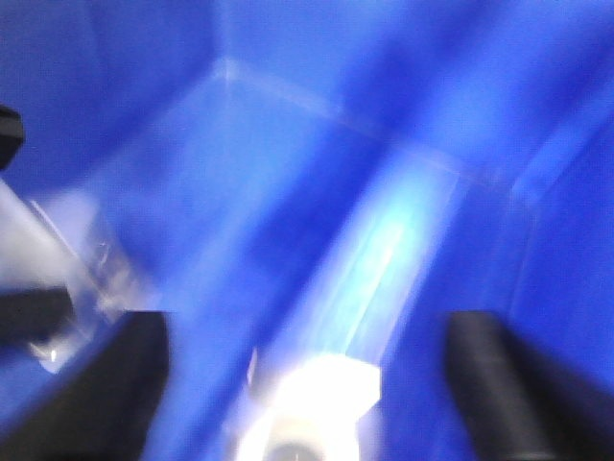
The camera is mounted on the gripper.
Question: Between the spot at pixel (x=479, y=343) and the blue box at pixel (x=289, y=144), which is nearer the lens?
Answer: spot at pixel (x=479, y=343)

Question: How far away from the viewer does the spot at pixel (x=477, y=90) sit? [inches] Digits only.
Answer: 14.0

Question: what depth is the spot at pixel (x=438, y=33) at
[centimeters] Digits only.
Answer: 33.9

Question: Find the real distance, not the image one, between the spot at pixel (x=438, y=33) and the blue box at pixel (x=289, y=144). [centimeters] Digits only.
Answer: 13.9

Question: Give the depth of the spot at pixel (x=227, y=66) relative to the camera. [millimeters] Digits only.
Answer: 425

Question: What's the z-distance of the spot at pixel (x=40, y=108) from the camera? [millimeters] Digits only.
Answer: 281

